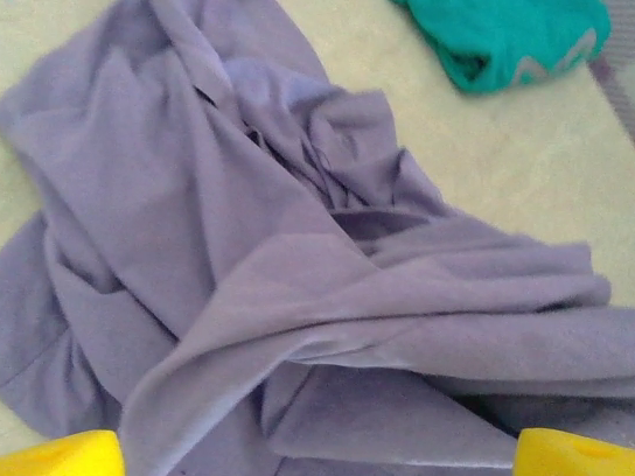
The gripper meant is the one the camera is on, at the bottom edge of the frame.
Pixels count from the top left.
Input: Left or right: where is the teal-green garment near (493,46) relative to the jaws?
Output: right
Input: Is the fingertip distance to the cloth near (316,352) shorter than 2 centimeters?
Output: nope
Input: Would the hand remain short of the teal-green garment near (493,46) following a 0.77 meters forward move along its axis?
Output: nope
